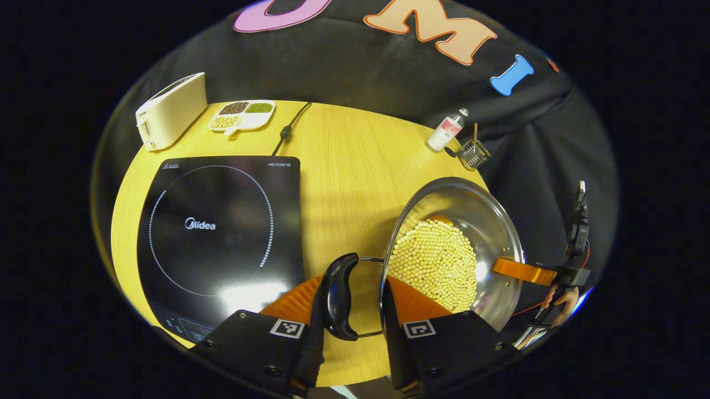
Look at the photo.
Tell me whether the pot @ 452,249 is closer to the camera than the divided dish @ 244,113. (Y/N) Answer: Y
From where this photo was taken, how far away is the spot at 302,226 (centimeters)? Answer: Approx. 26.0 cm
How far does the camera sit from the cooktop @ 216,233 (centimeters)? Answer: Approx. 16.1 cm
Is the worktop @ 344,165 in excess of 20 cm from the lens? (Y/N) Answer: Y
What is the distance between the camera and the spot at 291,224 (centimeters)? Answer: Approx. 20.8 cm
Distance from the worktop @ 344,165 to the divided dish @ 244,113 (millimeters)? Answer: Approx. 306 mm
